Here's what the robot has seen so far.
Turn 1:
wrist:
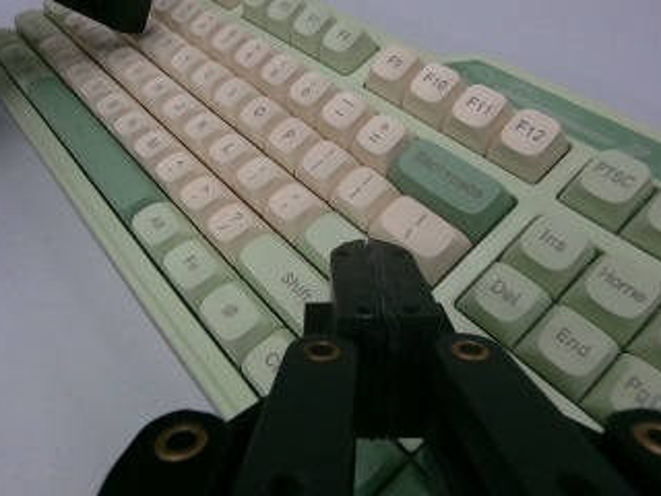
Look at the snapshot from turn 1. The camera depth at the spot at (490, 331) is 0.119 m.
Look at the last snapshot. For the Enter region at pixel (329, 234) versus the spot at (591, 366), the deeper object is the Enter region at pixel (329, 234).
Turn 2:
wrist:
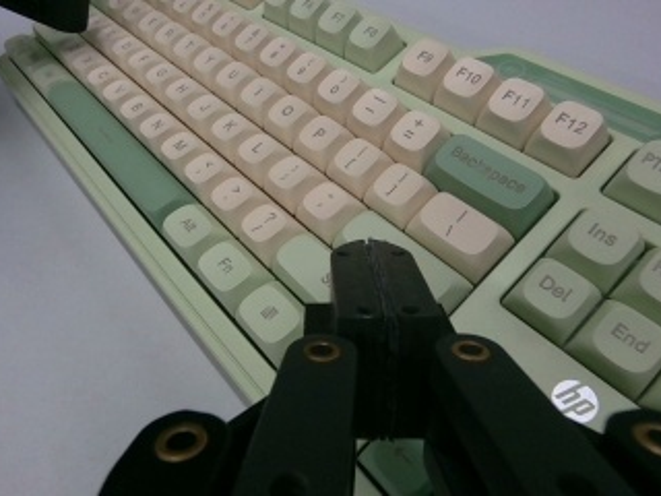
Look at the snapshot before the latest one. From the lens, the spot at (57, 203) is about 0.212 m away.
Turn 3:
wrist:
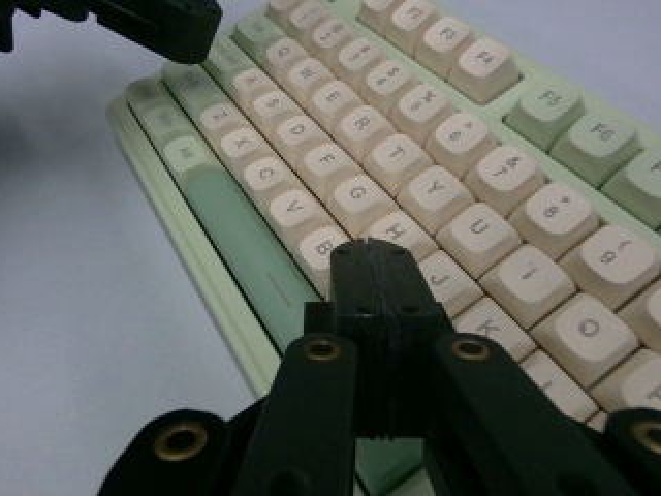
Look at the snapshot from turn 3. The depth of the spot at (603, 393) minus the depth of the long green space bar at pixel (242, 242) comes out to -0.040 m.
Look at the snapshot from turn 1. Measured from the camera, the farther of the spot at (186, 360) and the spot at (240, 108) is the spot at (240, 108).
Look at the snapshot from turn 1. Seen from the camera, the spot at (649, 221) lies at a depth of 0.116 m.
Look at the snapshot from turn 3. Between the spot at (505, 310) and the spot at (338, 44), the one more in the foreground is the spot at (505, 310).
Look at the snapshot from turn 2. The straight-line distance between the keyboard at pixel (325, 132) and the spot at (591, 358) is 0.107 m.
